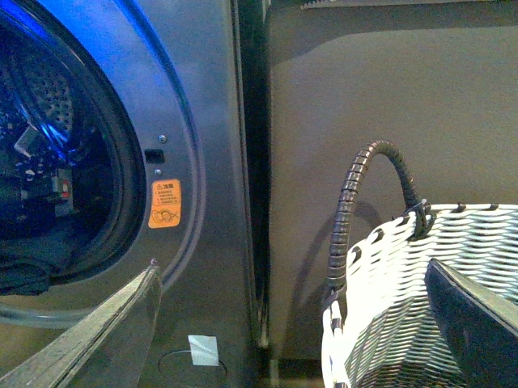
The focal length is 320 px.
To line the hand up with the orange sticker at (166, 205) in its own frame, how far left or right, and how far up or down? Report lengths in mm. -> left: 109; down: 112
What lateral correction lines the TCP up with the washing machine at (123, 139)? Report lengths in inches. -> left: 5.6
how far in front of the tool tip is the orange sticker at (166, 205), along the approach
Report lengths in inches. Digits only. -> 8.7
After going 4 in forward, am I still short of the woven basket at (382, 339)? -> yes
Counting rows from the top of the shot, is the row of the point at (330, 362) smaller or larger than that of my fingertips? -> larger
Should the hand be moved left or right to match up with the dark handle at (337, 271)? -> right
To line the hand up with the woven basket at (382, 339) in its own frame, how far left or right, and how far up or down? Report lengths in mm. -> right: 139; down: 270
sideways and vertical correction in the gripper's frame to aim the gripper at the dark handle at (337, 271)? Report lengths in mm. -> right: 42; down: 75
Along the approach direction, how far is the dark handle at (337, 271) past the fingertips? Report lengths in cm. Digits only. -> 8.0
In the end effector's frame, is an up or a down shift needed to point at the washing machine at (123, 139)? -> down
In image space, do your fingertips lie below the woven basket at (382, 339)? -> no
